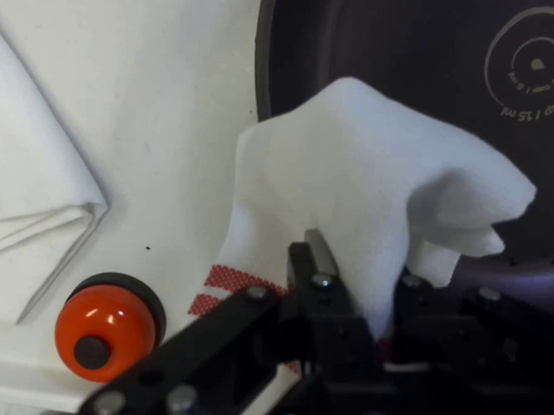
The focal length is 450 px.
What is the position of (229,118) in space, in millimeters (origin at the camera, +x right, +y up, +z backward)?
(-30, 55, -280)

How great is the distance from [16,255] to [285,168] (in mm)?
219

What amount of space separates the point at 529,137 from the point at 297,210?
18.3cm

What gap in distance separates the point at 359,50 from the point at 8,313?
293 millimetres

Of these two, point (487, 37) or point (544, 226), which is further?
point (544, 226)

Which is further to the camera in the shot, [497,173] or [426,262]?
[426,262]

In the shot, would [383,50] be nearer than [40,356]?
Yes

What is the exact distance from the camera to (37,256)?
11.57 inches

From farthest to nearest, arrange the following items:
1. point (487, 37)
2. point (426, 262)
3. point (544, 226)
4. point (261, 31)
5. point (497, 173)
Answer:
point (544, 226) → point (487, 37) → point (261, 31) → point (426, 262) → point (497, 173)

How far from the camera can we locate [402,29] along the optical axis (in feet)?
0.865

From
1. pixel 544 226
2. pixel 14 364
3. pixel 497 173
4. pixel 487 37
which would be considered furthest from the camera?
pixel 14 364

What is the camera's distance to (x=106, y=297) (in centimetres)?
28.0

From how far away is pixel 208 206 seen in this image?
0.293 metres

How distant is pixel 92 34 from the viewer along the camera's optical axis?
0.271 m

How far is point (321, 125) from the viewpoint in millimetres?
155

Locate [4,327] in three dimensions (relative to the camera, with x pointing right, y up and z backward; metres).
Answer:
(-0.197, -0.087, -0.316)

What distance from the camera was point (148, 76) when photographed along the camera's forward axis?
27.5 centimetres

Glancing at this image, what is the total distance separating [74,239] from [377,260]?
0.229m

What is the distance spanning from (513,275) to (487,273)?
1.6cm

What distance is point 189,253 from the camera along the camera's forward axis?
300 mm

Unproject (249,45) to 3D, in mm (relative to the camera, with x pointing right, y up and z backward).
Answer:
(-17, 97, -270)

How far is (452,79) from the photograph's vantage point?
0.886 ft

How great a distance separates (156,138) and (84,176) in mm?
54
